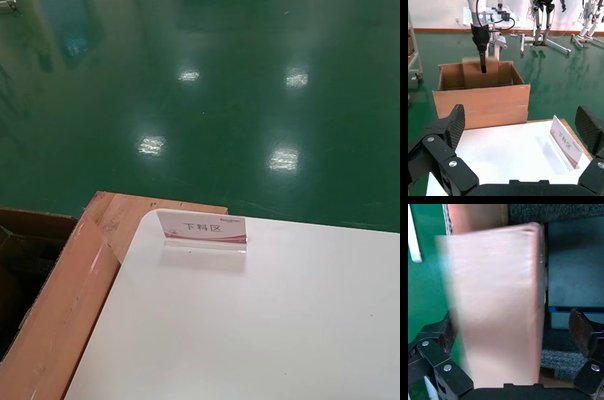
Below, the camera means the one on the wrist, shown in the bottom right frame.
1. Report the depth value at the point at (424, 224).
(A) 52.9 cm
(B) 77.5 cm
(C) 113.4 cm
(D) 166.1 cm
B
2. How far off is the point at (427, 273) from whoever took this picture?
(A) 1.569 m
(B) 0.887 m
B
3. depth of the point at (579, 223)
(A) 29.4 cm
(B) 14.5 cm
A
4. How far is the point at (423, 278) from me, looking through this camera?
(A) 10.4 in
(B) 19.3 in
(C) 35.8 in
C
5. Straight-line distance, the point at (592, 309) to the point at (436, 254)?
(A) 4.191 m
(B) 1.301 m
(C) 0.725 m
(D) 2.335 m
C
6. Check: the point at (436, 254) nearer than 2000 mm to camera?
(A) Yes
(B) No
A
